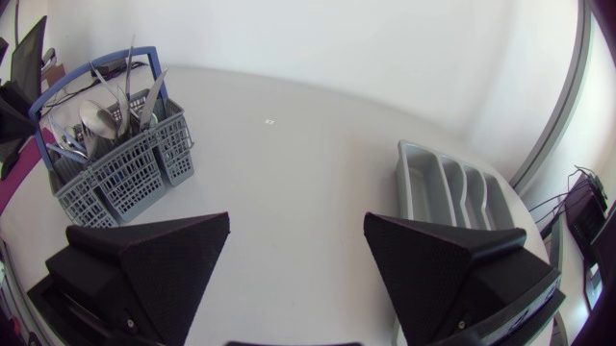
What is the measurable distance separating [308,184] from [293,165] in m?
0.048

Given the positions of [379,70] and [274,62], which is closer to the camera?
[379,70]

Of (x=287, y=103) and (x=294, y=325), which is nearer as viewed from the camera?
(x=294, y=325)

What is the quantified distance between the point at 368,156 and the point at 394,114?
267mm

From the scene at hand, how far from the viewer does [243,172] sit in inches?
14.09

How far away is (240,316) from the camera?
0.191 metres

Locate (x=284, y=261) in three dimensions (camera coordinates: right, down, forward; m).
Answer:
(-0.018, 0.124, 0.251)

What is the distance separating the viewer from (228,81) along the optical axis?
642 mm

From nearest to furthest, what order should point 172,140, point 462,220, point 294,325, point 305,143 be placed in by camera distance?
point 294,325, point 172,140, point 462,220, point 305,143

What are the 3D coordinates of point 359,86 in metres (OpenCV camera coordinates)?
(0.191, -0.242, 0.650)

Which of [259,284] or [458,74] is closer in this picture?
[259,284]

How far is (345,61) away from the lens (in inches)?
24.20

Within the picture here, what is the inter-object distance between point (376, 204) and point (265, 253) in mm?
196

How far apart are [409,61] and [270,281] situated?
66.2 cm

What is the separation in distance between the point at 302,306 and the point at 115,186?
27.6 centimetres

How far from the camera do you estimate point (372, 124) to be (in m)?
0.544

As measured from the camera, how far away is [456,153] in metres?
0.513

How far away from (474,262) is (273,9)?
729mm

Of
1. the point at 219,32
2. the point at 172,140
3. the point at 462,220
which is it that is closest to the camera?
the point at 172,140

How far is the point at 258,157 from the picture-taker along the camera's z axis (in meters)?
0.391

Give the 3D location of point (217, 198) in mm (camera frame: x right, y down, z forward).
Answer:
(-123, 55, 310)

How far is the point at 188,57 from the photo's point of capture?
2.355 feet

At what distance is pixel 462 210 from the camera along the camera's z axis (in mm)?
314
